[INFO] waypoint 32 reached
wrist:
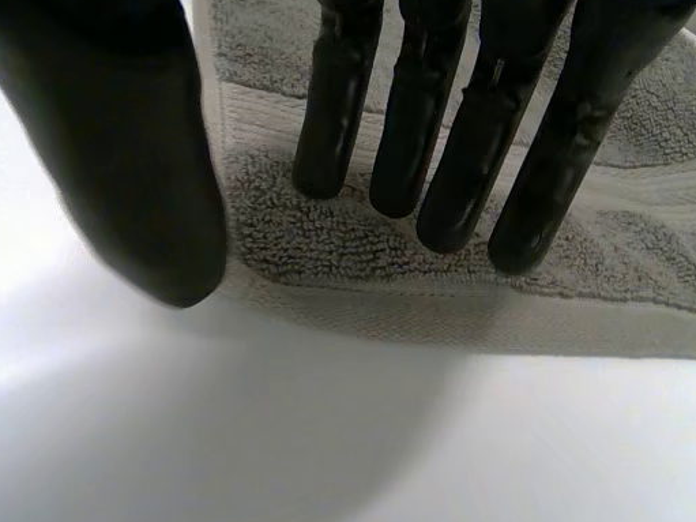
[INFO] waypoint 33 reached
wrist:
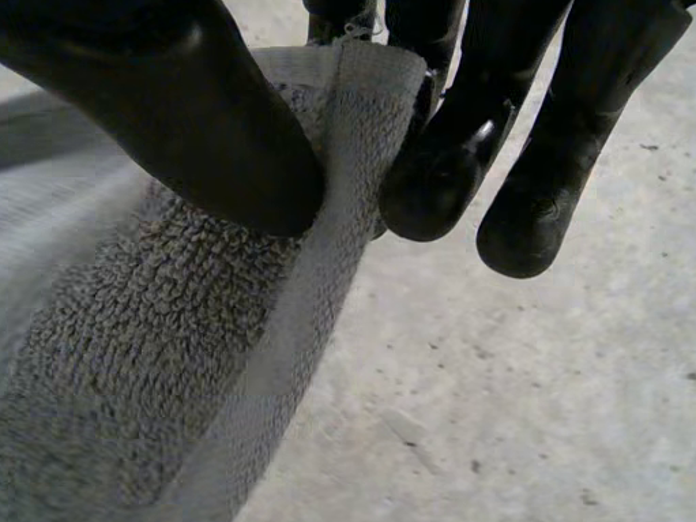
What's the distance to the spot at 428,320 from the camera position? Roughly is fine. 55 centimeters
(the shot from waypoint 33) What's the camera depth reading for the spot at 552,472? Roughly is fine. 49 centimeters
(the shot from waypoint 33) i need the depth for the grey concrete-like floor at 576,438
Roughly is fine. 51 centimeters
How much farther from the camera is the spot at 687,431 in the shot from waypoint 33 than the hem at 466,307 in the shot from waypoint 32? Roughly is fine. 37 centimeters
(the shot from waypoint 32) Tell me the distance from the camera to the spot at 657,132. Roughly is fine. 25 centimeters
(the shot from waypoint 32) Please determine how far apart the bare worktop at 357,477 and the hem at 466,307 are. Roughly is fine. 6 centimeters
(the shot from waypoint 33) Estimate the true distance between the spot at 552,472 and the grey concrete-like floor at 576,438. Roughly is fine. 4 centimeters
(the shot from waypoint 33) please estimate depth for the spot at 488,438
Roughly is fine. 50 centimeters
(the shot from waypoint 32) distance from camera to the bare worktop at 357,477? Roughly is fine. 11 centimeters
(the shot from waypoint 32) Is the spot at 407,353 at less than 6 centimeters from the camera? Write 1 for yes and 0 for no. 0
